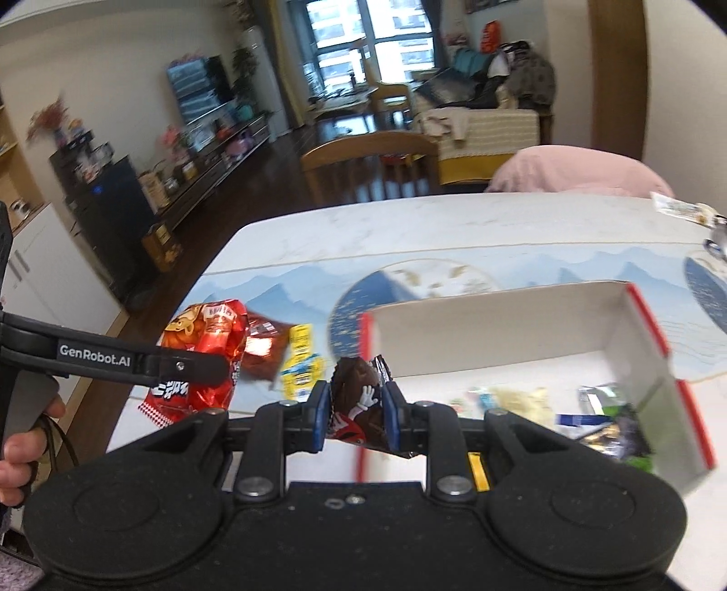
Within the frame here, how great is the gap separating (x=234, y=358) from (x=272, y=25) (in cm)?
502.6

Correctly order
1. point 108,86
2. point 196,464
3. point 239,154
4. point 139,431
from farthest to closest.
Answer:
point 239,154 → point 108,86 → point 139,431 → point 196,464

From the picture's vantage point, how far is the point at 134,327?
70.41 inches

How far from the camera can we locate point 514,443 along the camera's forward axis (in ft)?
0.23

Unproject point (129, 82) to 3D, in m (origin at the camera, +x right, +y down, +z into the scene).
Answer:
(-1.990, -1.983, 1.939)

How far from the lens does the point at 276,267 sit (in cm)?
57.6

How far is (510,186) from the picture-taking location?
769 millimetres

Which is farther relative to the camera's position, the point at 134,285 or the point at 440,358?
the point at 134,285

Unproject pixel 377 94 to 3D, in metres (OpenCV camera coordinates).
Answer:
(0.247, -2.659, 3.590)

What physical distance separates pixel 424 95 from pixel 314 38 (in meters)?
2.80

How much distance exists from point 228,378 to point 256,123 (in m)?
4.37

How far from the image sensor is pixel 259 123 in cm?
372.4

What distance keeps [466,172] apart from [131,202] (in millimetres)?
2231

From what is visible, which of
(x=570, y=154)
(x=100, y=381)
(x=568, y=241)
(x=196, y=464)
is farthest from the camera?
(x=100, y=381)

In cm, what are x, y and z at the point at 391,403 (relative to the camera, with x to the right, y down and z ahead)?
(1.1, 3.1, 10.9)

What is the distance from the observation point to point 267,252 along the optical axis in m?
0.62

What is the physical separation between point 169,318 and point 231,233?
2.777 ft

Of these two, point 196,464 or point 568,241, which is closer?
point 196,464

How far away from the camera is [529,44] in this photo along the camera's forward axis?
1412 millimetres

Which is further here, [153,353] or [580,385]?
[580,385]

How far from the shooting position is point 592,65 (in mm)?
1244

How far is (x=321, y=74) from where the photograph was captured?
3940 millimetres

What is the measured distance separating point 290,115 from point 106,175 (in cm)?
319.2
